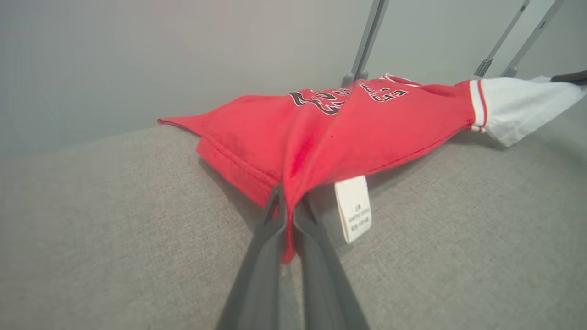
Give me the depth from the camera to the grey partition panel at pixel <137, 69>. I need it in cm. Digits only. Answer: 37.9
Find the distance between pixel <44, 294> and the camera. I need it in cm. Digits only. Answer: 12.5
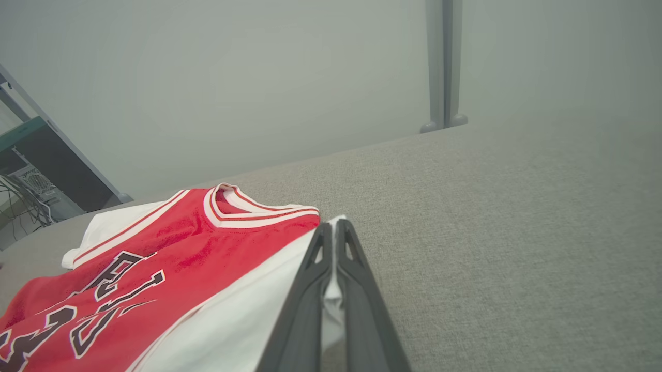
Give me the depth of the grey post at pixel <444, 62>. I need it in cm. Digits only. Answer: 51.7
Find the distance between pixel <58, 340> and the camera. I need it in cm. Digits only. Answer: 18.5
